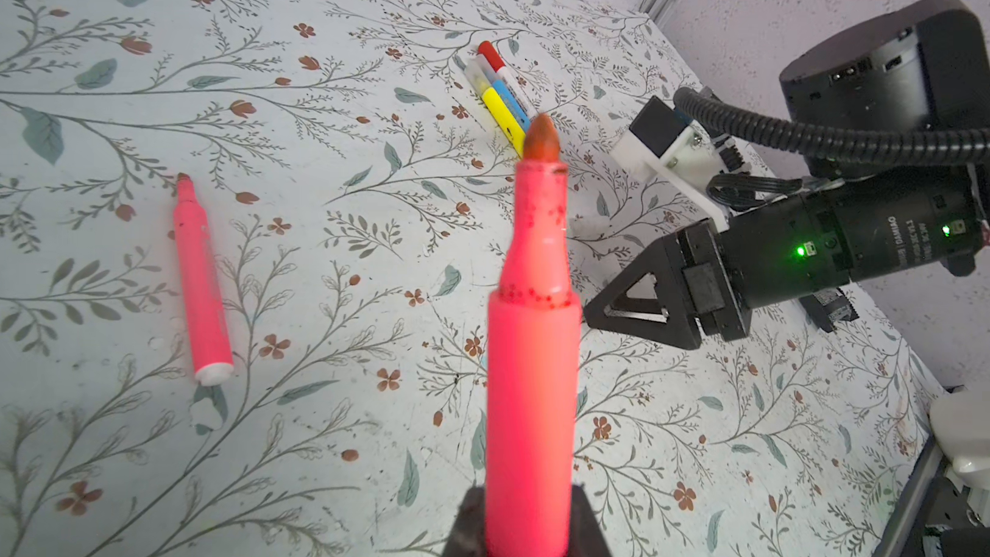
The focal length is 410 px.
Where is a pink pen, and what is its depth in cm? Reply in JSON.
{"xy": [195, 247], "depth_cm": 21.9}
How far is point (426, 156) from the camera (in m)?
0.341
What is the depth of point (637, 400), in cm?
31.1
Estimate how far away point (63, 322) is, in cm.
19.1
